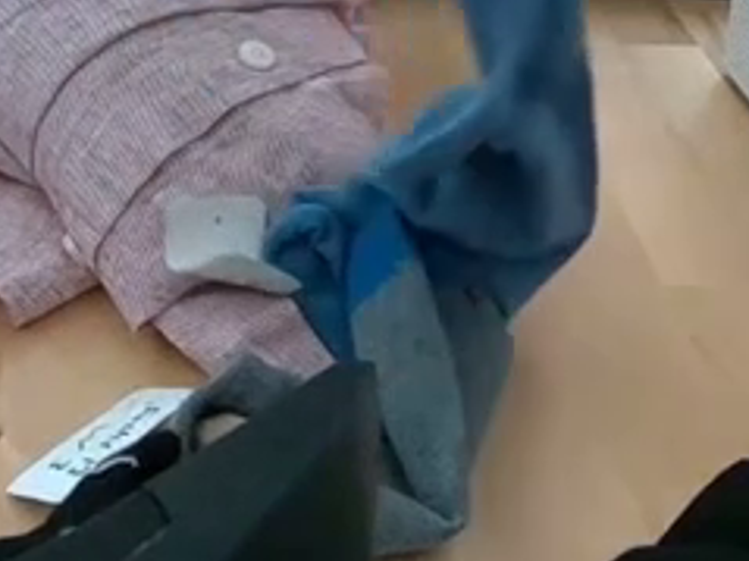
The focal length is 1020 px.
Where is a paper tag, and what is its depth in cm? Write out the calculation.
Location: (36, 484)
Edge pixels: (28, 496), (167, 389)
Size in pixels = sqrt((167 - 28)^2 + (496 - 389)^2) = 175 px
Actual size ≈ 5.0 cm
Distance = focal length * actual size / size in pixels = 1020 * 5.0 / 175 = 29.1 cm
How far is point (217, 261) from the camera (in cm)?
33.0
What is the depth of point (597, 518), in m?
0.310
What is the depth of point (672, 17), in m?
0.593
